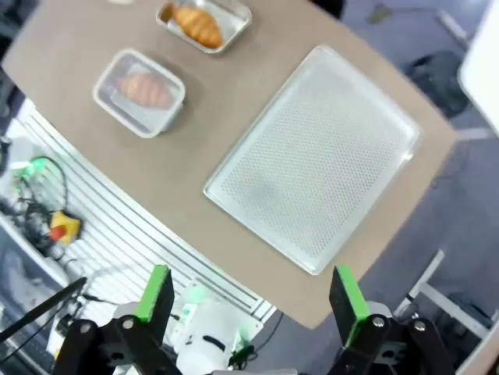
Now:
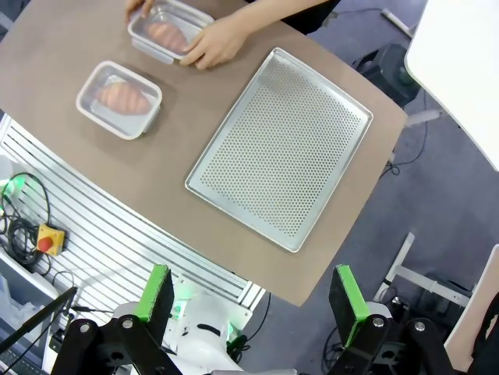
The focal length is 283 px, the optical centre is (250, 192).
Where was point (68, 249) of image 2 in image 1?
[82, 238]
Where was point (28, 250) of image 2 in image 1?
[42, 234]
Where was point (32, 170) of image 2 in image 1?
[53, 155]
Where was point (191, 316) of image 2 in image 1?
[198, 325]
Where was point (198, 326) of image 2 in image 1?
[203, 337]
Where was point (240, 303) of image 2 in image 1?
[252, 314]
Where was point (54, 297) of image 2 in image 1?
[64, 285]
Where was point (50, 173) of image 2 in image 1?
[71, 160]
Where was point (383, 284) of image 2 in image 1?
[405, 300]
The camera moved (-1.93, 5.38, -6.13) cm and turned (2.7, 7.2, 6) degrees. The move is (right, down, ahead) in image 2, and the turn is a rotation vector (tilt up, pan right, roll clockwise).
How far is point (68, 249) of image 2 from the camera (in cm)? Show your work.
In image 1: (82, 238)
Lens distortion: too large to triangulate
Estimated depth ≈ 72.8 cm
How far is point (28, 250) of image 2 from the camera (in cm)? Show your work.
In image 1: (42, 234)
Lens distortion: too large to triangulate
Estimated depth ≈ 70.6 cm
